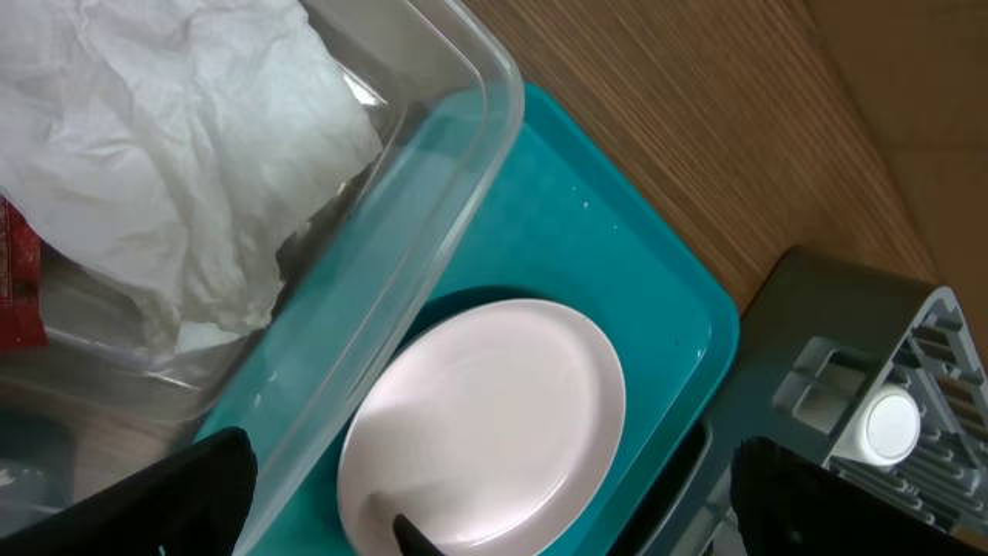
**Question:** What's the remaining forward stroke to the plate near (485, 433)?
**Answer:** Around 16.4 cm forward.

**Question:** Relative to my fingertips, how far to the side is the plate near (485, 433)?
**Answer:** My estimate is 0.6 cm left.

